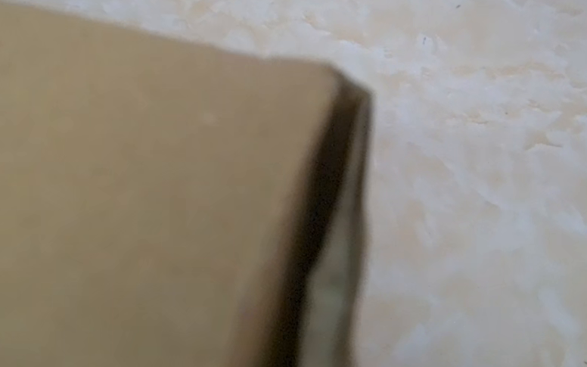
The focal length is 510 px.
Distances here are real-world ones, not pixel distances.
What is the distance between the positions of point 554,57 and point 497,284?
18.3 centimetres

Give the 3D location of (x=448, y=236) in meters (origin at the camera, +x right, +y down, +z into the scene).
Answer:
(0.091, 0.029, 0.314)

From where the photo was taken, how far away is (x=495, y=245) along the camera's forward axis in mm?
315

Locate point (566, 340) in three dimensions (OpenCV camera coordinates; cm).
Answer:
(14.8, 7.9, 29.6)

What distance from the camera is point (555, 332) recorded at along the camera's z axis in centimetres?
29.6

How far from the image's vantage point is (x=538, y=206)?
0.33 metres

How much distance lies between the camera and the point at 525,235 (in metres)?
0.32

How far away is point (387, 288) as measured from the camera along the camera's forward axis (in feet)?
0.96

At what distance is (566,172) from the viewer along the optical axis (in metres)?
0.34

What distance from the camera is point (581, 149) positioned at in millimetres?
355

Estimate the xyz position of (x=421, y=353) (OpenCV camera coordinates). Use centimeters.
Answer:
(6.7, 8.4, 28.1)

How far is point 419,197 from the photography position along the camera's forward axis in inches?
12.71

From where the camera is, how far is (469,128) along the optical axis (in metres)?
0.35

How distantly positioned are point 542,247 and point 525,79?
123 mm
